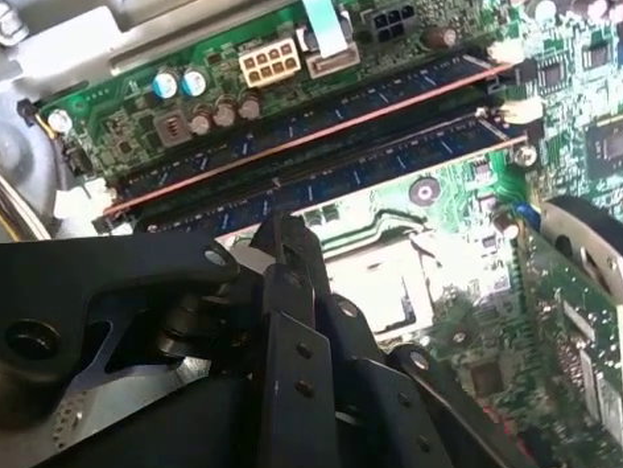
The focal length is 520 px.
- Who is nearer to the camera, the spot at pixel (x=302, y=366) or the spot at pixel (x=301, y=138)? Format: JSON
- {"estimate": "spot at pixel (x=302, y=366)"}
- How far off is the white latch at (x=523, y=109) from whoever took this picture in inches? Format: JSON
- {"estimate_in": 7.0}
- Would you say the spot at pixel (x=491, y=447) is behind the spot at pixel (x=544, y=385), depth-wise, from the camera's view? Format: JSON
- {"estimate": false}
